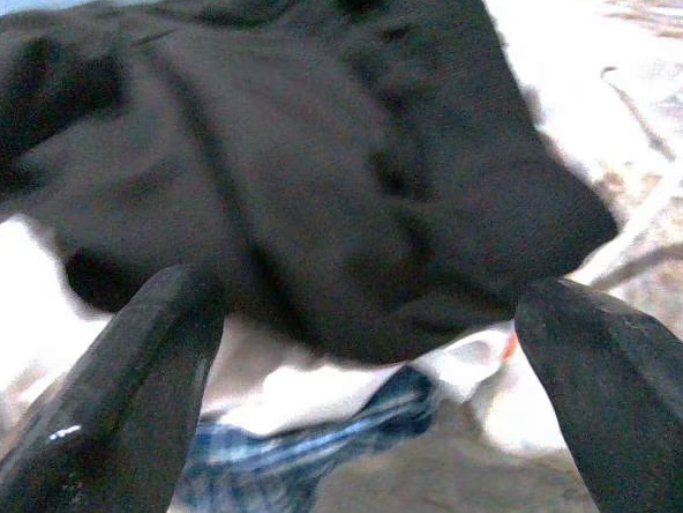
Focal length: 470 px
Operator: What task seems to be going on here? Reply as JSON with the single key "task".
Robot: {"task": "handling or sorting pieces of fabric"}
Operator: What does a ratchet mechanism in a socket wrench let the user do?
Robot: It lets the user keep turning a fastener one way by swinging the handle back and forth without removing the socket.
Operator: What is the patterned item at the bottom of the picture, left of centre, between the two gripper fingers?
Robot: It is a piece of blue plaid cloth.
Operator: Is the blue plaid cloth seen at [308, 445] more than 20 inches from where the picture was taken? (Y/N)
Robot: N.
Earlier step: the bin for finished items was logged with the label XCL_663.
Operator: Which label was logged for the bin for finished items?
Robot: XCL_663
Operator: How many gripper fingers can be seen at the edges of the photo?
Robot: Two fingers
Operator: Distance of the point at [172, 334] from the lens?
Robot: 2.9 inches.
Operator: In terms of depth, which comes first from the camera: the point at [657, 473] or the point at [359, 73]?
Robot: The point at [657, 473].
